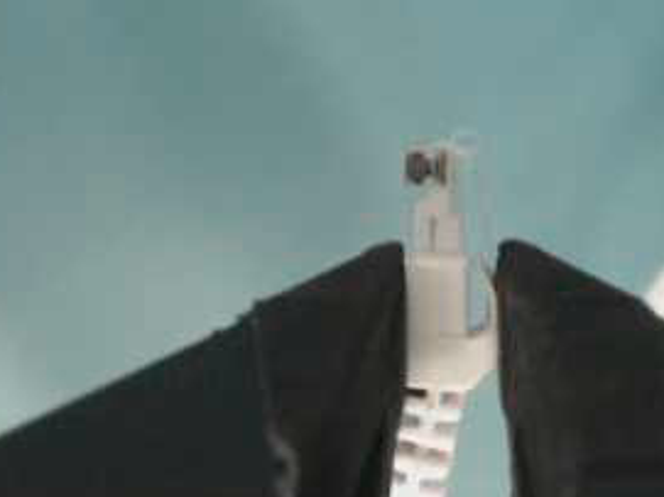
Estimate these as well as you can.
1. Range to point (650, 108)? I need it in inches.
approx. 9.1 inches
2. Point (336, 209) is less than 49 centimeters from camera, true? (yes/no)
yes
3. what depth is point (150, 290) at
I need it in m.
approx. 0.252 meters
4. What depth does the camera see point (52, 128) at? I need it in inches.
approx. 9.7 inches
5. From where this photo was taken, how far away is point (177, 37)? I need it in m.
approx. 0.240 meters
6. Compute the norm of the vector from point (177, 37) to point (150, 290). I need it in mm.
approx. 40 millimeters
